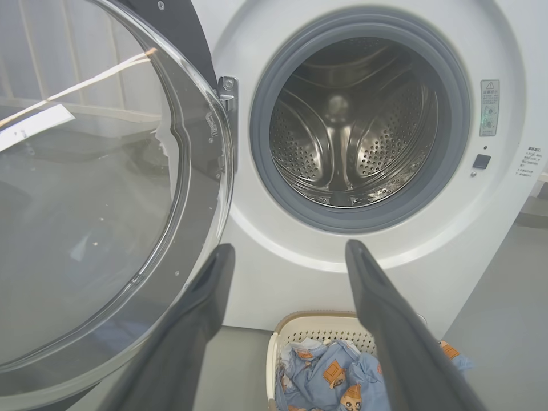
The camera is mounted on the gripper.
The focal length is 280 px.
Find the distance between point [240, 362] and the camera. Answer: 58.7 centimetres from the camera.
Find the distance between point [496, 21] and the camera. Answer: 31.2 centimetres from the camera.
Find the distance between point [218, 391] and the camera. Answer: 53.8 centimetres from the camera.
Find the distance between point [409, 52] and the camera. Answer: 36.0 centimetres from the camera.
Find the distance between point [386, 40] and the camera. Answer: 34.9 centimetres from the camera.
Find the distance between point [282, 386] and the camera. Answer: 50.8 centimetres from the camera.
